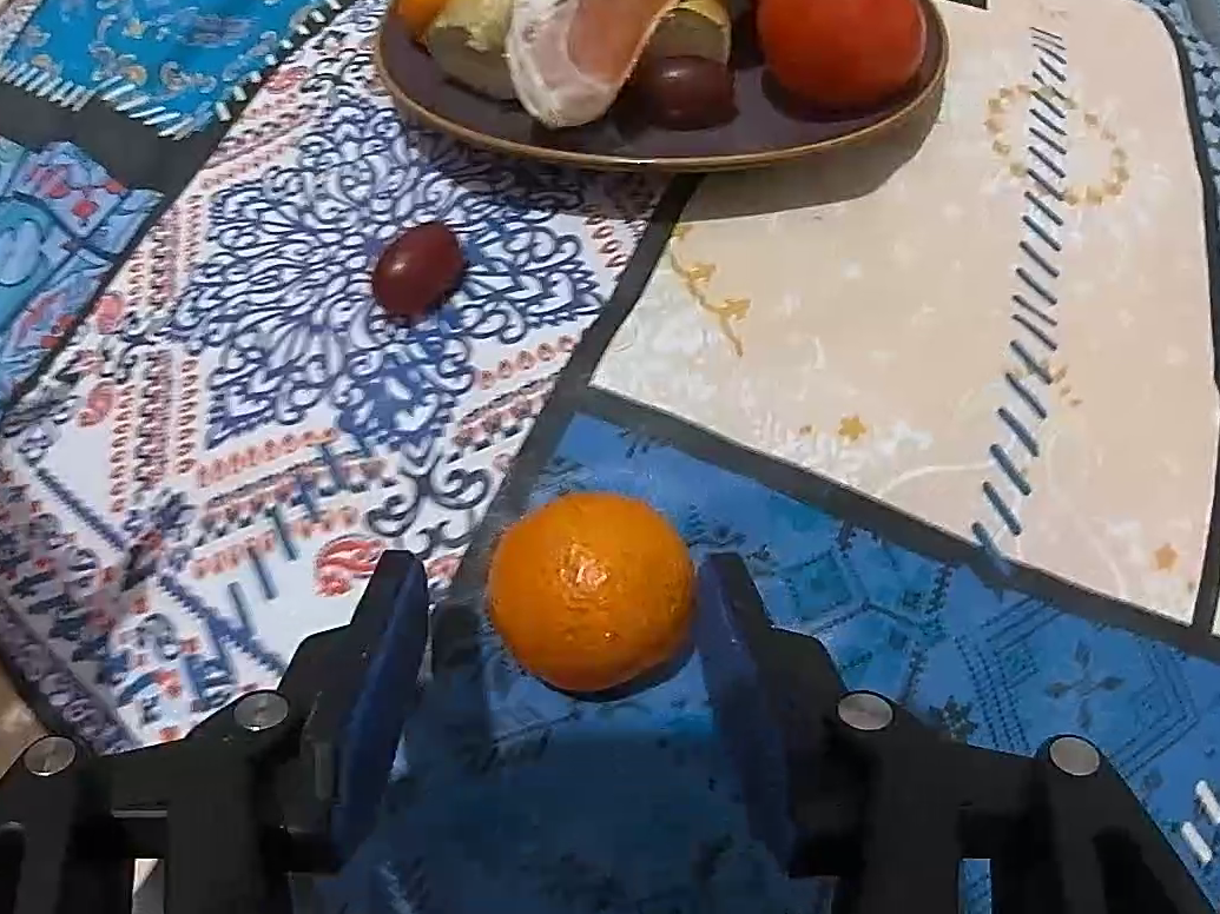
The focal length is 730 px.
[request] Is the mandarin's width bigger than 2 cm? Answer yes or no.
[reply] yes
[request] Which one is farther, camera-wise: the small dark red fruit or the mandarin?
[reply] small dark red fruit
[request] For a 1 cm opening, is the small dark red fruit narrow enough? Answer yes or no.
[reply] no
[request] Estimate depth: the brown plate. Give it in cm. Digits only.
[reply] 17.3
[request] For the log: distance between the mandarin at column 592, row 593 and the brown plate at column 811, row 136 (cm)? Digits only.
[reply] 13.0
